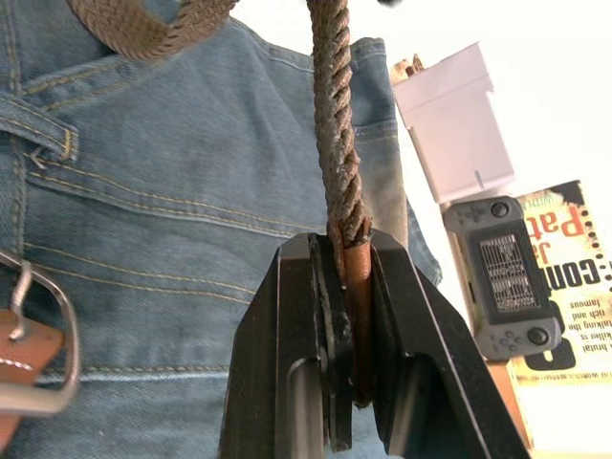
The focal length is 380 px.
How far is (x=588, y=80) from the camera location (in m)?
0.53

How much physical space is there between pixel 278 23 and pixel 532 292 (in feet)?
1.47

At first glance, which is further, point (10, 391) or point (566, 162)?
point (566, 162)

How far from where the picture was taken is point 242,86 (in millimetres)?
258

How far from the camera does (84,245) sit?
0.481 ft

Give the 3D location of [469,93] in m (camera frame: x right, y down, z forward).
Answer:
(0.208, -0.168, 0.478)

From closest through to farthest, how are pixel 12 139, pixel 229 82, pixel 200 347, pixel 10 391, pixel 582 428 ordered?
pixel 10 391 < pixel 12 139 < pixel 200 347 < pixel 229 82 < pixel 582 428

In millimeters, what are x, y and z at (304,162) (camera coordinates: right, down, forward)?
(-2, -48, 293)

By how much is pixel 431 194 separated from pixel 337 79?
50.4 cm

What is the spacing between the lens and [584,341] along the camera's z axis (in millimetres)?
471

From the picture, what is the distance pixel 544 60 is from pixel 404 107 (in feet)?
0.82

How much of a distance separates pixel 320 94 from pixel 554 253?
551 mm

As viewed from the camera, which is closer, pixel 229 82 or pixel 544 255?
pixel 229 82

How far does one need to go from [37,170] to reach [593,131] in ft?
2.10

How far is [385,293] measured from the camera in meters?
0.07

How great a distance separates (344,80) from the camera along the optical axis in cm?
7.3

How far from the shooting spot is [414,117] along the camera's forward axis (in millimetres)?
518

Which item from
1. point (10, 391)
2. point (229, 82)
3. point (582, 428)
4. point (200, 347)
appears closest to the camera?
point (10, 391)

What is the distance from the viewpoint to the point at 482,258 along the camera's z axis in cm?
52.2

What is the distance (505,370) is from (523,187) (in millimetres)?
266

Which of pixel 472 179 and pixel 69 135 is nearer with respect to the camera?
pixel 69 135

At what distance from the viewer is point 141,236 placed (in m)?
0.17

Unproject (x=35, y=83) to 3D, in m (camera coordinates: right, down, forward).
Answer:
(-0.105, -0.054, 0.144)
